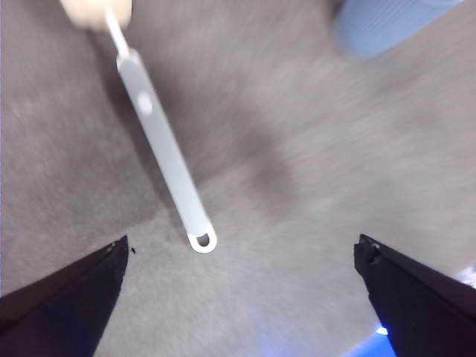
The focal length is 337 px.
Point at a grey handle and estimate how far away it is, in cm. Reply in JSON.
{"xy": [166, 160], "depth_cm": 26.0}
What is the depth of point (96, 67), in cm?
28.1
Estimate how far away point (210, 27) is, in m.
0.307
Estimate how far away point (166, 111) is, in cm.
28.5
